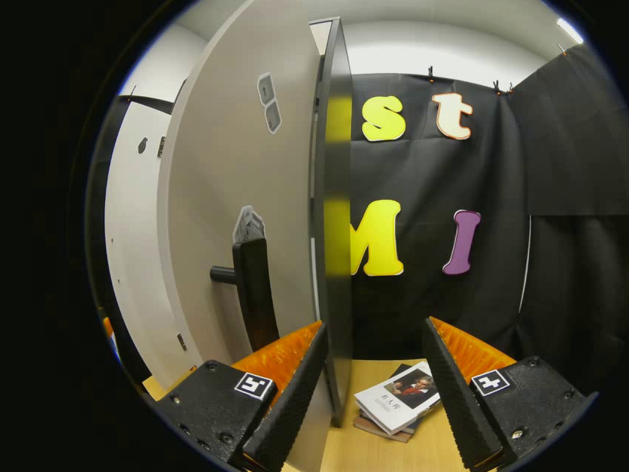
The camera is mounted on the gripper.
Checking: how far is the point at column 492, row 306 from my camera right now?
Roughly 77.7 centimetres from the viewpoint.

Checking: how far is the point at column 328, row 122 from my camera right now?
Roughly 31.2 centimetres from the viewpoint.

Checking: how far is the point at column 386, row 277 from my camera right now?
Roughly 87.3 centimetres from the viewpoint.

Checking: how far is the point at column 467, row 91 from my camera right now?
Roughly 69.3 centimetres from the viewpoint.

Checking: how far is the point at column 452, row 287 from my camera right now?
Roughly 83.1 centimetres from the viewpoint.

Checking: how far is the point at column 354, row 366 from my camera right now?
Roughly 65.3 centimetres from the viewpoint.

